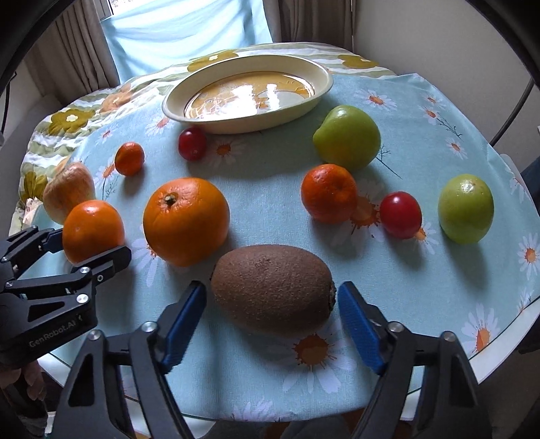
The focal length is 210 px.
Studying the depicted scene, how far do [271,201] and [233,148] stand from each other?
0.072 metres

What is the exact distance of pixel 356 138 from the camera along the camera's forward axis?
0.123 metres

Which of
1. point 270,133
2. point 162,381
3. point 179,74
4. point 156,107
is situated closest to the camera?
point 162,381

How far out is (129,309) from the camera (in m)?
0.122

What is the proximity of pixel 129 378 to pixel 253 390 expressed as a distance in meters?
0.096

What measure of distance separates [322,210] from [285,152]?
0.256 ft

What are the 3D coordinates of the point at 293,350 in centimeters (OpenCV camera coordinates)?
(1.3, 6.9, 10.6)

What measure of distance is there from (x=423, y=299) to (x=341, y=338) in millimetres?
66

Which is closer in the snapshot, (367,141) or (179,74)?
(367,141)

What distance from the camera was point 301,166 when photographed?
164mm

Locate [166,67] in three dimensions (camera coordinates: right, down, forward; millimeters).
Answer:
(-570, -894, 762)

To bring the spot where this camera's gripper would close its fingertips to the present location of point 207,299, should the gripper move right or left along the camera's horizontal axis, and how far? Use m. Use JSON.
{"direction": "left", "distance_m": 0.042}

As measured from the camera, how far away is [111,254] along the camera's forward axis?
0.371 ft

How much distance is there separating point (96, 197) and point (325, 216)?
0.249 m

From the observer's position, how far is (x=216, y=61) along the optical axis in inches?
28.10

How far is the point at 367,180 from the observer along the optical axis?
155 mm

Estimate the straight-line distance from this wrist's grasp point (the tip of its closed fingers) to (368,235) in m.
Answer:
0.075

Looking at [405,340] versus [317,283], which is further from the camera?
[317,283]

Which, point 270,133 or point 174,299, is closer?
point 174,299

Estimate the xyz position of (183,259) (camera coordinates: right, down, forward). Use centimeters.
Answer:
(-5.0, 1.6, 11.0)

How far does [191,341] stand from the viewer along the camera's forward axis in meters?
0.112

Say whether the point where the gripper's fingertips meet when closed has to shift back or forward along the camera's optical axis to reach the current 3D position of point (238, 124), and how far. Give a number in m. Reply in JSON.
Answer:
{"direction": "forward", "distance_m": 0.027}

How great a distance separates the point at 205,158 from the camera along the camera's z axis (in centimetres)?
17.9

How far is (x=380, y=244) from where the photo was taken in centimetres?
13.0

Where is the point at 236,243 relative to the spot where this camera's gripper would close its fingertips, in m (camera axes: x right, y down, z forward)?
(-0.024, -0.028, 0.010)

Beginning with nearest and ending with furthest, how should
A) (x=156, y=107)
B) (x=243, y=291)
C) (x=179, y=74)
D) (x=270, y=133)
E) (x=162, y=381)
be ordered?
(x=162, y=381)
(x=243, y=291)
(x=270, y=133)
(x=156, y=107)
(x=179, y=74)

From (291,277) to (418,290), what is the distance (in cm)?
9.7
